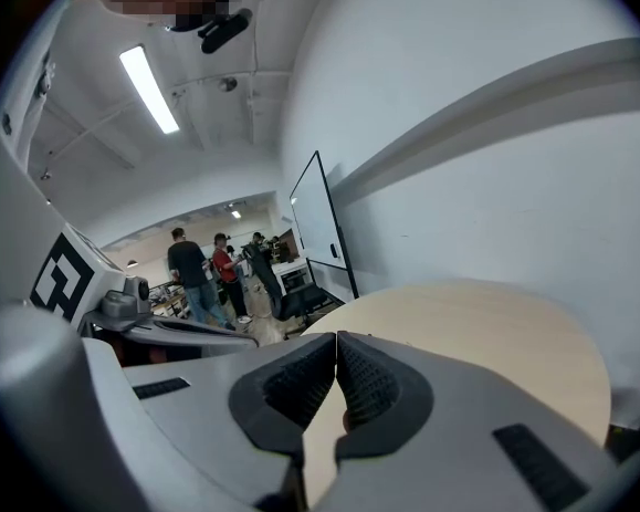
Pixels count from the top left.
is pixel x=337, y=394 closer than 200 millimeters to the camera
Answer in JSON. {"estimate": false}
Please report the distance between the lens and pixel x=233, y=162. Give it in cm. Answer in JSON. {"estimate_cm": 283.6}
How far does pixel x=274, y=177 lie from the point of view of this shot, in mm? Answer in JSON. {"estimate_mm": 3120}
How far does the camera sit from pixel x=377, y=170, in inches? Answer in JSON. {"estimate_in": 41.7}
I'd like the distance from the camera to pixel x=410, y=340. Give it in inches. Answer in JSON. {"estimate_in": 18.4}
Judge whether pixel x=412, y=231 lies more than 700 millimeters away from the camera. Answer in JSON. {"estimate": true}
